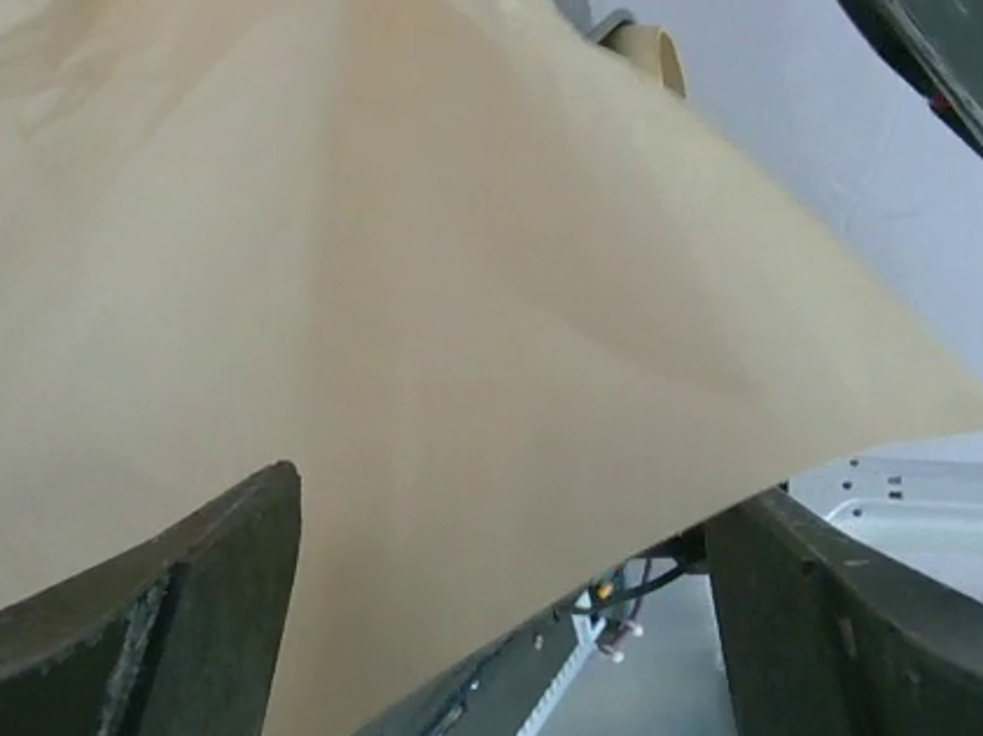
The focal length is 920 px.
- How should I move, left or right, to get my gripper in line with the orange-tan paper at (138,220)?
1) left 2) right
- 1)
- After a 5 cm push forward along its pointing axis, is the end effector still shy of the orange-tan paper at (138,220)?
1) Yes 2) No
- 1)
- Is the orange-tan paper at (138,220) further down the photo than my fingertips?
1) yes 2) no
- 2)
